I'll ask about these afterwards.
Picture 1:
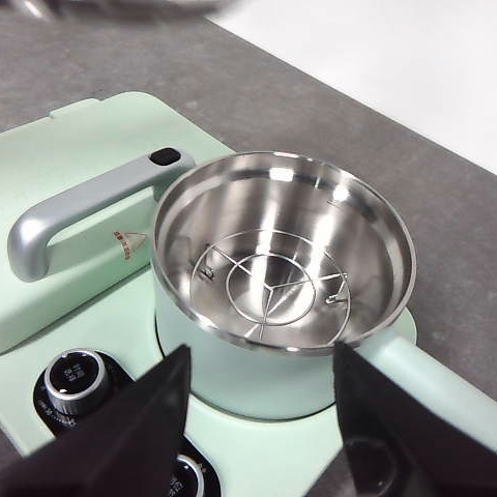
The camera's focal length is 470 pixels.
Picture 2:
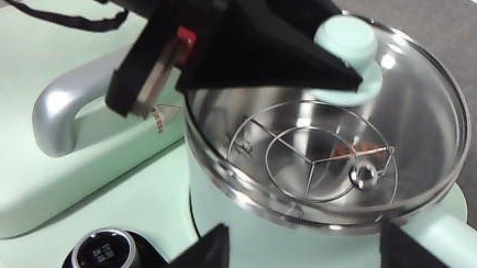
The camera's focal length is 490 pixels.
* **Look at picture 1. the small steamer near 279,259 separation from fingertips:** 21 cm
